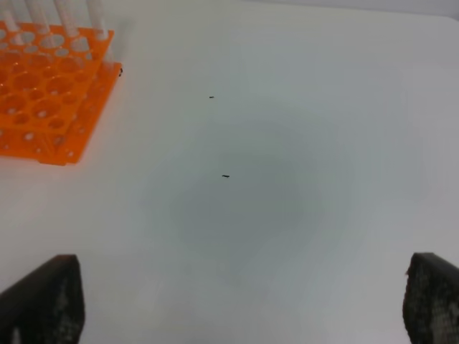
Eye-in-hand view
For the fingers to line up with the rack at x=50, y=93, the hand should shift 18 centimeters left.
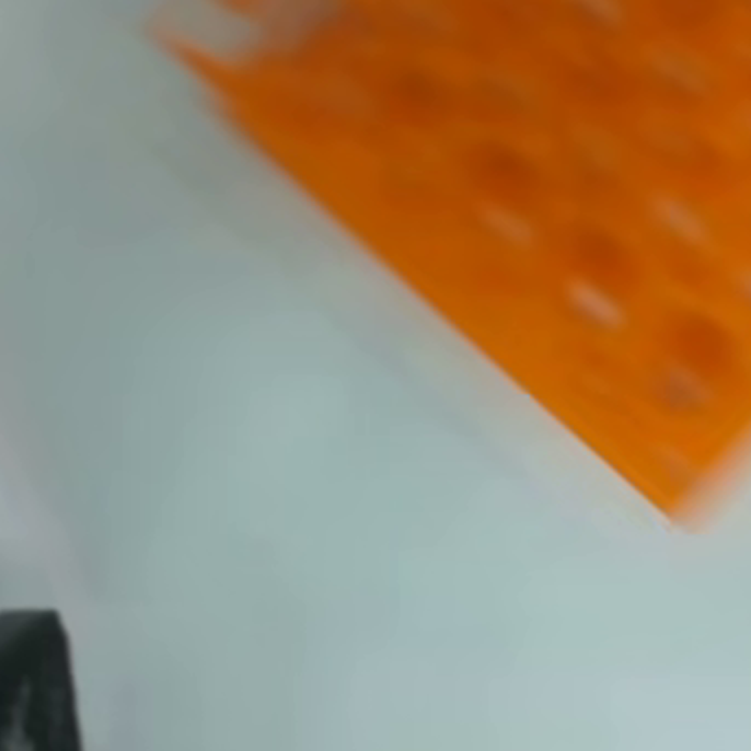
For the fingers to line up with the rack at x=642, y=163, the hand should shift 3 centimeters right.
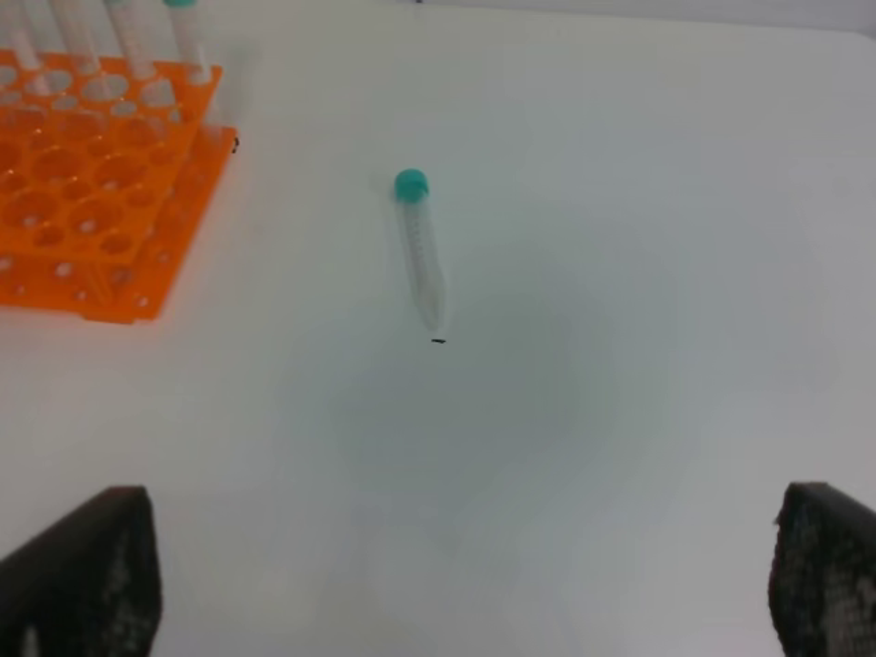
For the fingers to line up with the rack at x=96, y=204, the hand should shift 18 centimeters left.
